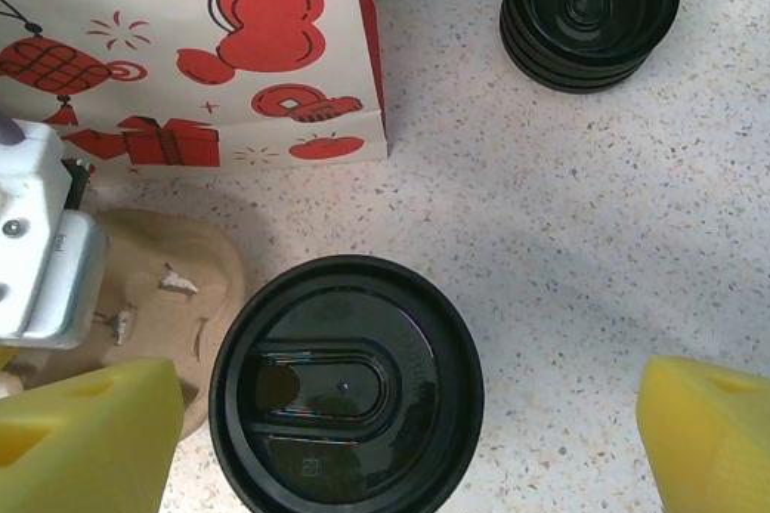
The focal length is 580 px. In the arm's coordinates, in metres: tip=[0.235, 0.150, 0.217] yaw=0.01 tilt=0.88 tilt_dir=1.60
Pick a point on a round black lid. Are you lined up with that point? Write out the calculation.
Round black lid: at (346, 388)
Spot straight below the gripper: (418, 405)
Error right in the picture ≈ -0.022 m
Error up in the picture ≈ 0.006 m
Picture right, in the arm's axes = (cos(yaw), sin(yaw)) = (cos(0.01), sin(0.01)) = (1.000, 0.010)
Picture up, in the arm's axes = (-sin(yaw), cos(yaw)) = (-0.010, 1.000)
Move = error right × picture right + error up × picture up = -0.022 × (1.000, 0.010) + 0.006 × (-0.010, 1.000) = (-0.022, 0.006) m
New position = tip + move = (0.235, 0.150) + (-0.022, 0.006) = (0.213, 0.156) m
Length of the move = √((-0.022)² + 0.006²) = 0.023 m
Lined up (within 0.02 m)? 0.023 ≥ 0.02, so no
